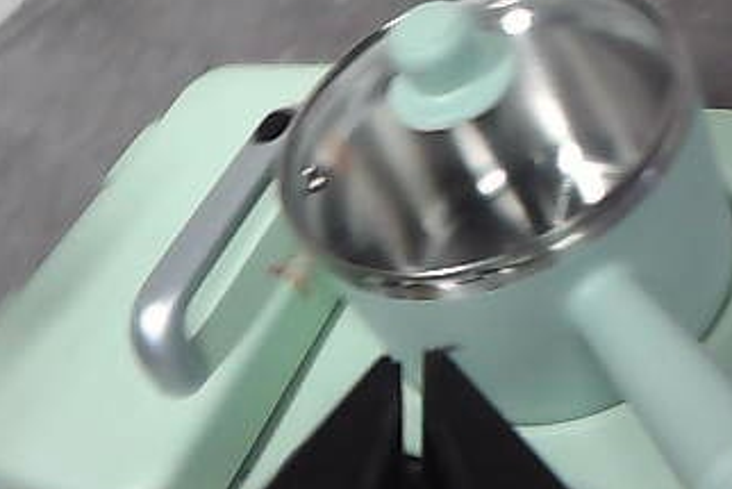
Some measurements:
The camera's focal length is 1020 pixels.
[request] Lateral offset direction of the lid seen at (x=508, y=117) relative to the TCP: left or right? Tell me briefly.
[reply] The lid seen at (x=508, y=117)? right.
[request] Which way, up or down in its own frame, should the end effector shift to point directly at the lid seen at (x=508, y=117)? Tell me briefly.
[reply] Shift down.
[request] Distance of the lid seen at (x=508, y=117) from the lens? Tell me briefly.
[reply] Depth: 34.8 centimeters.
